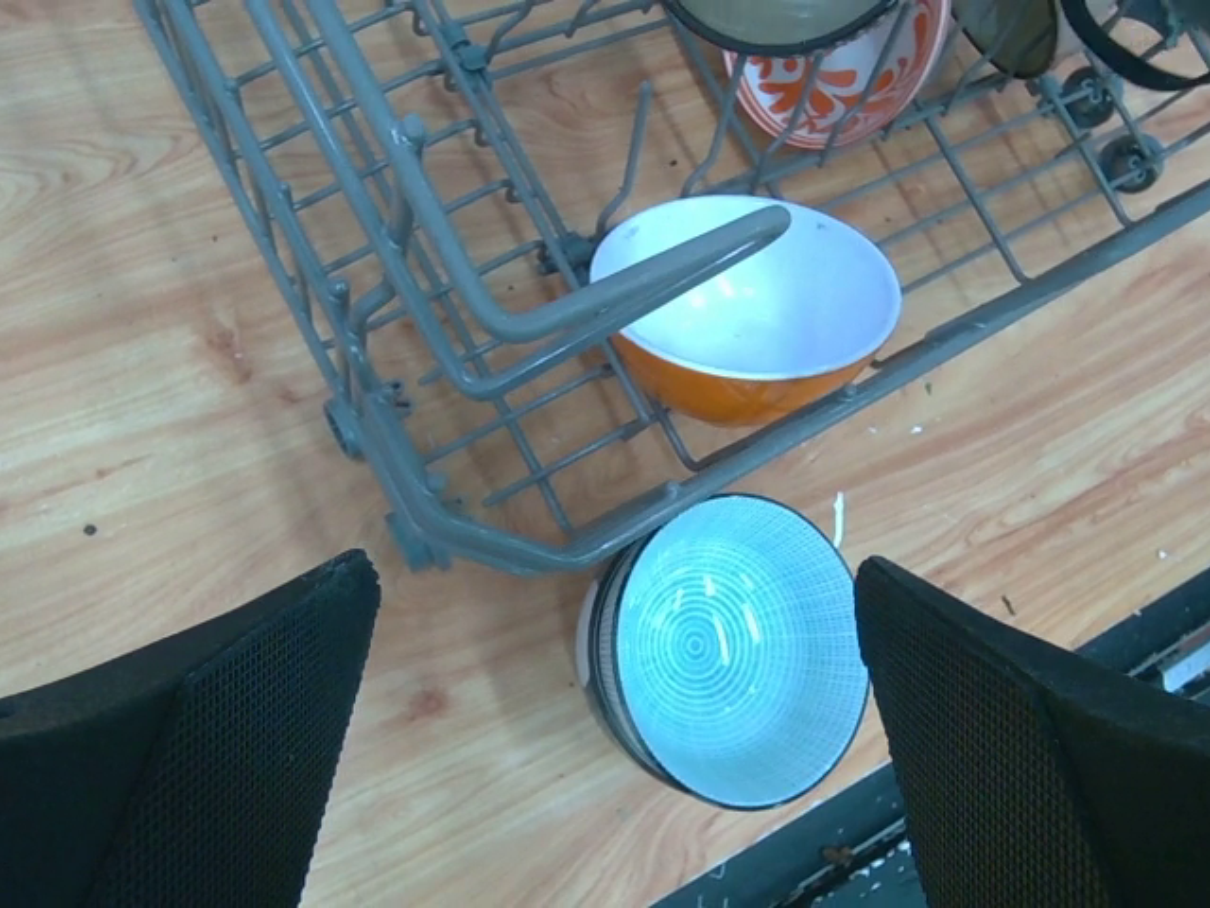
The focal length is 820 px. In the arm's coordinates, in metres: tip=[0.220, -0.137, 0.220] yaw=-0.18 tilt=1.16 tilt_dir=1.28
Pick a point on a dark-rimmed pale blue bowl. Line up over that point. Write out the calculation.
Dark-rimmed pale blue bowl: at (726, 646)
Spot straight below the gripper: (490, 632)
Error right in the image ≈ 0.095 m
Error up in the image ≈ -0.004 m
Image right, in the arm's axes = (cos(yaw), sin(yaw)) = (cos(-0.18), sin(-0.18)) = (0.984, -0.179)
Image up, in the arm's axes = (-sin(yaw), cos(yaw)) = (0.179, 0.984)
Move = error right × image right + error up × image up = 0.095 × (0.984, -0.179) + (-0.004) × (0.179, 0.984) = (0.093, -0.021) m
New position = tip + move = (0.220, -0.137) + (0.093, -0.021) = (0.313, -0.158) m
Distance to move = √(0.093² + (-0.021)²) = 0.095 m
Lined up before the move (within 0.02 m)? 0.095 ≥ 0.02, so no
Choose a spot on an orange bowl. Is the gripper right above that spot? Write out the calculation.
Orange bowl: at (755, 313)
Spot straight below the gripper: (490, 632)
Error right in the image ≈ 0.089 m
Error up in the image ≈ 0.122 m
Image right, in the arm's axes = (cos(yaw), sin(yaw)) = (cos(-0.18), sin(-0.18)) = (0.984, -0.179)
Image up, in the arm's axes = (-sin(yaw), cos(yaw)) = (0.179, 0.984)
Move = error right × image right + error up × image up = 0.089 × (0.984, -0.179) + 0.122 × (0.179, 0.984) = (0.109, 0.104) m
New position = tip + move = (0.220, -0.137) + (0.109, 0.104) = (0.329, -0.033) m
Distance to move = √(0.109² + 0.104²) = 0.151 m
Lined up (within 0.02 m)? 0.151 ≥ 0.02, so no
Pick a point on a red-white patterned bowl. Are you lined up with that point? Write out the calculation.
Red-white patterned bowl: at (830, 78)
Spot straight below the gripper: (490, 632)
Error right in the image ≈ 0.140 m
Error up in the image ≈ 0.261 m
Image right, in the arm's axes = (cos(yaw), sin(yaw)) = (cos(-0.18), sin(-0.18)) = (0.984, -0.179)
Image up, in the arm's axes = (-sin(yaw), cos(yaw)) = (0.179, 0.984)
Move = error right × image right + error up × image up = 0.140 × (0.984, -0.179) + 0.261 × (0.179, 0.984) = (0.184, 0.232) m
New position = tip + move = (0.220, -0.137) + (0.184, 0.232) = (0.404, 0.095) m
Distance to move = √(0.184² + 0.232²) = 0.296 m
Lined up (within 0.02 m)? 0.296 ≥ 0.02, so no
